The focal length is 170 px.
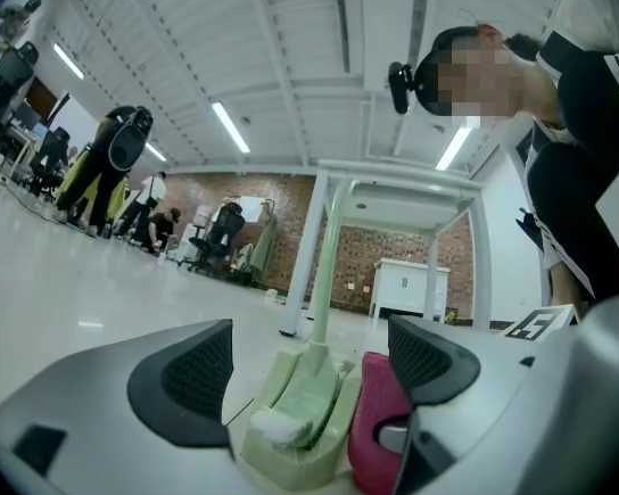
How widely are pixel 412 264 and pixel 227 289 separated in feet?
7.307

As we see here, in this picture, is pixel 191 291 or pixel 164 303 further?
pixel 191 291

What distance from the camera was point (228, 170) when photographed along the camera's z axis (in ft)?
12.495

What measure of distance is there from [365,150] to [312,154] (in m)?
1.139

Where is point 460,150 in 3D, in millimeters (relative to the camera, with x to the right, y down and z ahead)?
(2692, -1674, 2177)

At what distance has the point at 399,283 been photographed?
210.1 cm

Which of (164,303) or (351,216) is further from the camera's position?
(351,216)

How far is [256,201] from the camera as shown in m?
2.893

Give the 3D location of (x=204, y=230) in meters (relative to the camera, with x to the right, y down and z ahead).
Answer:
(-1.550, -0.233, 2.301)

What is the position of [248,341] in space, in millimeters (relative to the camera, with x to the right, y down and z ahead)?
(-173, 272, 450)

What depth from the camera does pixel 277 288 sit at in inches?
110.01

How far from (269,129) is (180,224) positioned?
3.010m

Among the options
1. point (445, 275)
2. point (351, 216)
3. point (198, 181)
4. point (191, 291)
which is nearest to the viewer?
point (191, 291)

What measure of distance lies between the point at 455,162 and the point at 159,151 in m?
7.576

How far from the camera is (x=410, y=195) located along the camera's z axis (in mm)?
694

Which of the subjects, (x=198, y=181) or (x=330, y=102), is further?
(x=198, y=181)

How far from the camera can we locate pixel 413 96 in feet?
5.079

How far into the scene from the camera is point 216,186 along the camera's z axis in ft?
12.250

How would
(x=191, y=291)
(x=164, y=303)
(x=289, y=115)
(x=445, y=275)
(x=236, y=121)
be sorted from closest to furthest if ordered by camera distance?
1. (x=164, y=303)
2. (x=191, y=291)
3. (x=445, y=275)
4. (x=289, y=115)
5. (x=236, y=121)

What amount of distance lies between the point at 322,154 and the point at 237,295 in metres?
3.164

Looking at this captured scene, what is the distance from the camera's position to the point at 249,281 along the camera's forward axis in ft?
8.897

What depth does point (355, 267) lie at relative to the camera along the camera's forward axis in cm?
270.8

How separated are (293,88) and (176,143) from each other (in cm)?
375.3
